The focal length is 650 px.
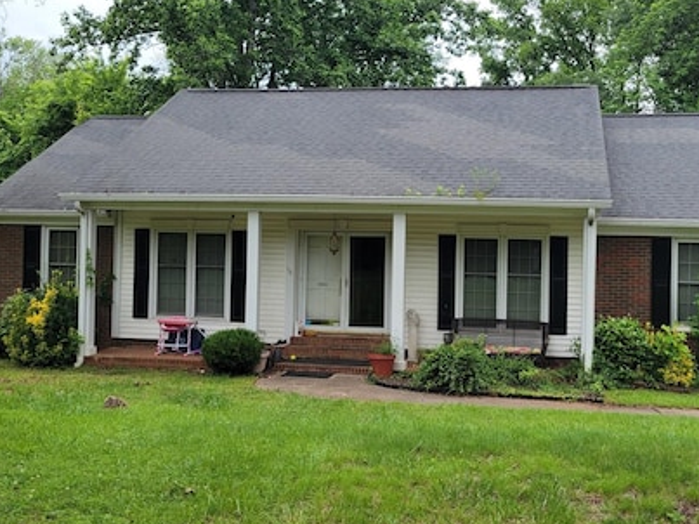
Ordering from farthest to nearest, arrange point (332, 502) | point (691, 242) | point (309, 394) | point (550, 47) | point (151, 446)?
point (550, 47)
point (691, 242)
point (309, 394)
point (151, 446)
point (332, 502)

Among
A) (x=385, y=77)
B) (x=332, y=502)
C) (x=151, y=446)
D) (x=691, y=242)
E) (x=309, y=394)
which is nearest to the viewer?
(x=332, y=502)

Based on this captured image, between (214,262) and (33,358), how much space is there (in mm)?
3529

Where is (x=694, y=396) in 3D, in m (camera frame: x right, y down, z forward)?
(5.31, 2.06, 9.86)

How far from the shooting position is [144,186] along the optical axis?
470 inches

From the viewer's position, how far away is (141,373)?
11.2 metres

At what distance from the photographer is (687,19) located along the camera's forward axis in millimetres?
22475

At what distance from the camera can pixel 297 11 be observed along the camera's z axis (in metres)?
21.8

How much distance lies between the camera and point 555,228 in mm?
11611

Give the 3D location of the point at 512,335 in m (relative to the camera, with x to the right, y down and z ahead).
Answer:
(2.89, 1.29, 11.45)

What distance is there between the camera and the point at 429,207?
1092 cm

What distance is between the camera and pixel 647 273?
11438 millimetres

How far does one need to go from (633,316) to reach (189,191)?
26.8 feet

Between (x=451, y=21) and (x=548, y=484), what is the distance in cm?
2395

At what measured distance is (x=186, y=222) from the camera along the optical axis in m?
13.0

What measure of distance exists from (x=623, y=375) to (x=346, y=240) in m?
5.58

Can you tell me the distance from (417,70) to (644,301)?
1496 centimetres

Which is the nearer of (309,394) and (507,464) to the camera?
(507,464)

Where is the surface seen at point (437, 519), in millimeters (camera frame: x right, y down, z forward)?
(624, 1797, 4604)

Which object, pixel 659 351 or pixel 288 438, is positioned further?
pixel 659 351

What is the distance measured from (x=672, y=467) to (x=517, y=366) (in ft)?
16.5

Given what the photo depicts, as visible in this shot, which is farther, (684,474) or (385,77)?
(385,77)

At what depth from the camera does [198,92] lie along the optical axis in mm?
15963
